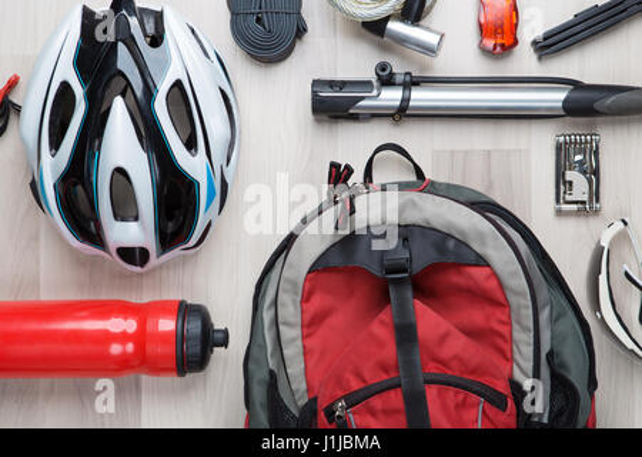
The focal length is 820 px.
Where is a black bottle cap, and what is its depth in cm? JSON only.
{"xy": [197, 339], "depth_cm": 77.3}
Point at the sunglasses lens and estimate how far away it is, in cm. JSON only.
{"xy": [595, 279], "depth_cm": 83.5}
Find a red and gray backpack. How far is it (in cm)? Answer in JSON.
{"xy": [415, 316], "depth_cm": 74.9}
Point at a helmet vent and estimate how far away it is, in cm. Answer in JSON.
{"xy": [231, 126], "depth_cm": 82.6}
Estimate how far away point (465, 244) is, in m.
0.754
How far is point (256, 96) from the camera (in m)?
0.843
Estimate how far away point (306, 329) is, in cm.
77.9
